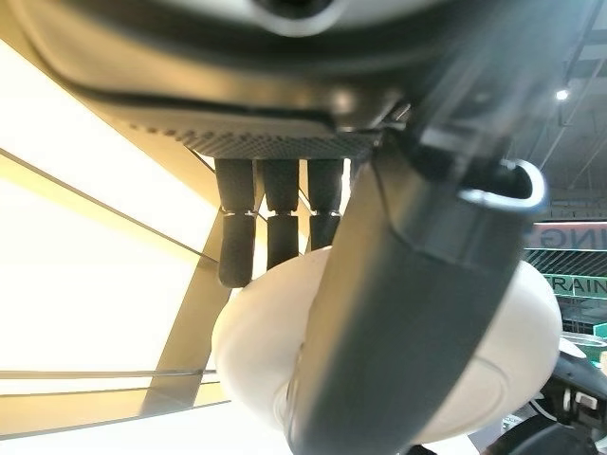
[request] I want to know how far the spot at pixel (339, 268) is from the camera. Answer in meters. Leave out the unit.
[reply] 0.071
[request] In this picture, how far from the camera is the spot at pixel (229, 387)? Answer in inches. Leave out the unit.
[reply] 4.1
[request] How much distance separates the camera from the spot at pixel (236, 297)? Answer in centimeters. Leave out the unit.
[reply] 10.4
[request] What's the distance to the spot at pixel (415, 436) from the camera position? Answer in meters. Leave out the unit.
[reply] 0.081
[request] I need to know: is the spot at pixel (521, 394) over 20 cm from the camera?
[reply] Nope.
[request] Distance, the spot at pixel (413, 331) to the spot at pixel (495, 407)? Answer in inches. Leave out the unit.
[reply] 3.6
